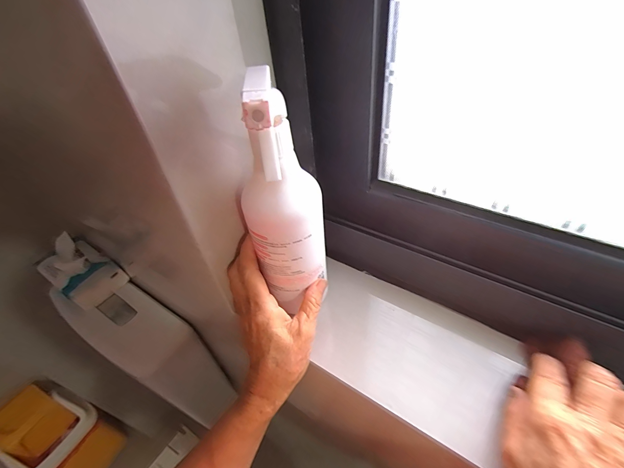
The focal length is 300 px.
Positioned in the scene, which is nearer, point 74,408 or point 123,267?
point 123,267

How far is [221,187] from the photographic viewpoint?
0.879 feet

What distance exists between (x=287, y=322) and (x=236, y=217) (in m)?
0.110

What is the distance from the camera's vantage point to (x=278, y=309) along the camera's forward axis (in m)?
0.272

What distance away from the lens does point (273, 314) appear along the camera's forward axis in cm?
26.2

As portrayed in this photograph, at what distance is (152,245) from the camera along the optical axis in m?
0.627

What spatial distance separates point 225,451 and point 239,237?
0.192 meters

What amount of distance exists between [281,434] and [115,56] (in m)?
1.213

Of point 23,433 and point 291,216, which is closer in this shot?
point 291,216

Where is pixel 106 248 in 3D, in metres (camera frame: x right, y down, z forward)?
(-0.389, 0.028, 0.583)

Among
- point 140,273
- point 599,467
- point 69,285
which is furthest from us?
point 140,273

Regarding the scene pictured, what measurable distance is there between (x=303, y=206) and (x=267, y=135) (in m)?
0.072

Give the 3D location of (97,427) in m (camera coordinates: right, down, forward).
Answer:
(-0.693, 0.627, 0.973)

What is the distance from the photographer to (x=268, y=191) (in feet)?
0.796

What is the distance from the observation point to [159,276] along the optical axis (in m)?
0.662

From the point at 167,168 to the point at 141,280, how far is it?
1.655 feet

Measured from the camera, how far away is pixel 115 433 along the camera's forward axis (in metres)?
1.027

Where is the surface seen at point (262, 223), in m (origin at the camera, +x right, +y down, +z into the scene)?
(-0.041, -0.008, 0.252)

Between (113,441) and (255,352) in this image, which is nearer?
(255,352)

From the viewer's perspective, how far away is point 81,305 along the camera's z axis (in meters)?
0.549

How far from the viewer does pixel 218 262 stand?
0.294 metres

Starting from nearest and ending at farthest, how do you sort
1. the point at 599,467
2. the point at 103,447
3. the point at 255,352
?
1. the point at 599,467
2. the point at 255,352
3. the point at 103,447
